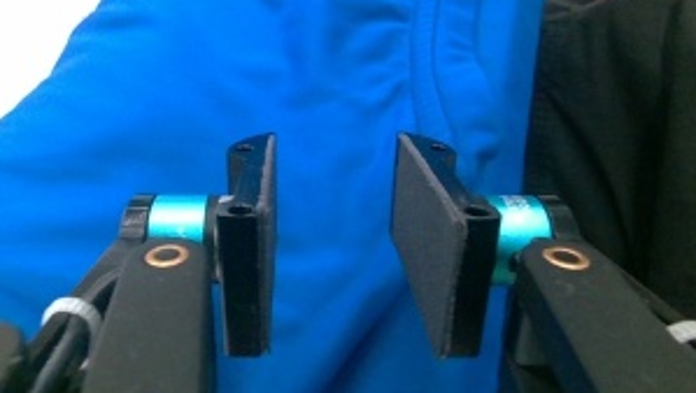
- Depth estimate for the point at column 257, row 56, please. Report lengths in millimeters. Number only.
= 175
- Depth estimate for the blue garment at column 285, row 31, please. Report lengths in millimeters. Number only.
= 180
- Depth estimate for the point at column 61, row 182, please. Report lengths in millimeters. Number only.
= 147
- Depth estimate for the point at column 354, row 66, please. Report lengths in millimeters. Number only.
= 176
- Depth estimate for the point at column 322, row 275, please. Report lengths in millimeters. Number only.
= 138
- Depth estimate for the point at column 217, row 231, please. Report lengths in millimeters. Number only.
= 75
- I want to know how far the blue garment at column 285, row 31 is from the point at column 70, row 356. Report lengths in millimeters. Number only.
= 145
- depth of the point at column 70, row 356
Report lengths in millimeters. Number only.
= 60
